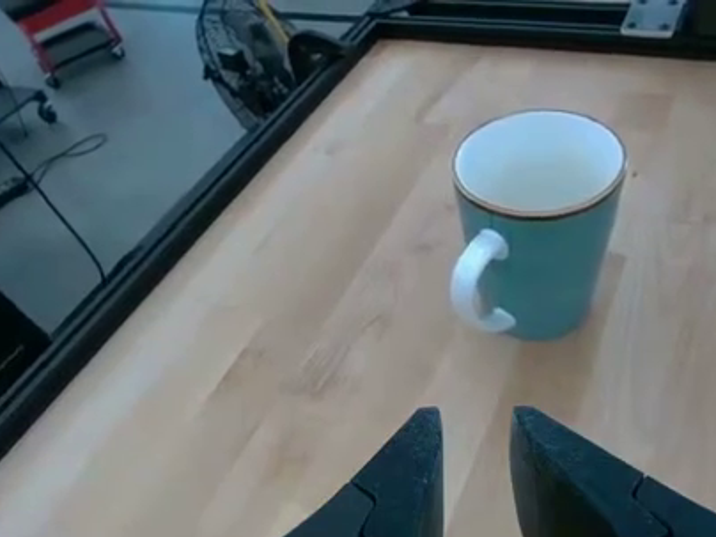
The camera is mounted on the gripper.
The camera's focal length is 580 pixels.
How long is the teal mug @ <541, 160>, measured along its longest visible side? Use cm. Roughly 13.6cm
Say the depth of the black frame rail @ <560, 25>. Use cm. Roughly 61.3cm
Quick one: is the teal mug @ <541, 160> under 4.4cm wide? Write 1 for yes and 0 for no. 0
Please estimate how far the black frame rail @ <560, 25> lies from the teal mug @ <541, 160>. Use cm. Roughly 38.8cm
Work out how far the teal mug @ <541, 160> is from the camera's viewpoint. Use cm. Roughly 31.3cm
